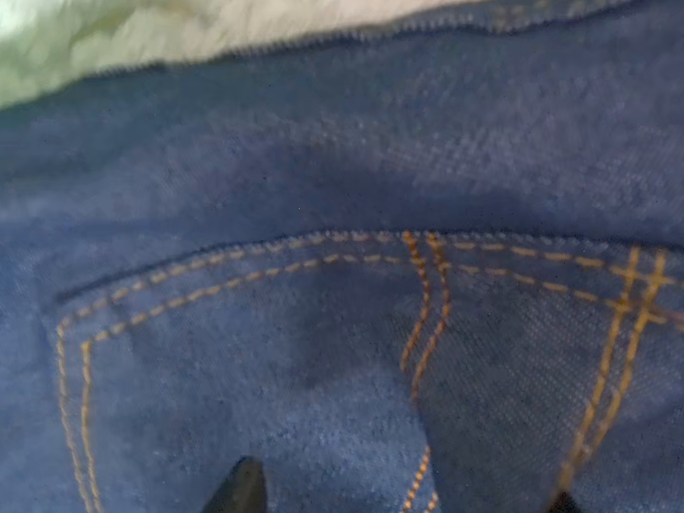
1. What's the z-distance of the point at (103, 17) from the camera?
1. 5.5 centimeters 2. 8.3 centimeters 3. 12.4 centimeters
3
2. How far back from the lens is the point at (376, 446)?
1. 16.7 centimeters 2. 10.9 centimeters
2
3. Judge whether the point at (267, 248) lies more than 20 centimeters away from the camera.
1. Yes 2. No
2
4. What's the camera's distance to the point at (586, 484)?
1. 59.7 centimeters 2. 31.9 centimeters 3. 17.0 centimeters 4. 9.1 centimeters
4
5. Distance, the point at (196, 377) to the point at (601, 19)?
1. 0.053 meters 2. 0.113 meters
2
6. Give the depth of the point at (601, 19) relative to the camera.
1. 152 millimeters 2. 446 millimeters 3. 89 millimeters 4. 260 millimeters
3
